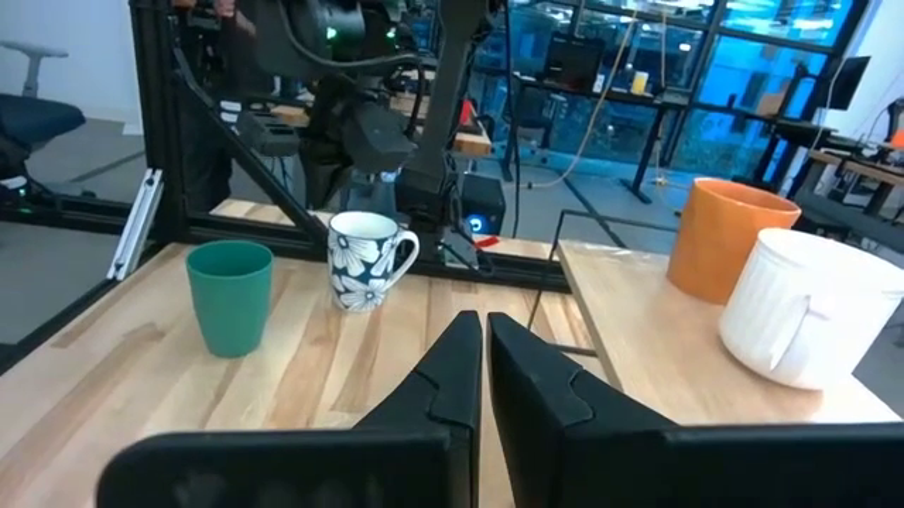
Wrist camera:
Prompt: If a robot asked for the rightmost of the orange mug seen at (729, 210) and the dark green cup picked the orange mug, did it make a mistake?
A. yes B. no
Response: B. no

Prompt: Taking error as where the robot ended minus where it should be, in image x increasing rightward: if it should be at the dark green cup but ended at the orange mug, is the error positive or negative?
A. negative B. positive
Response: B. positive

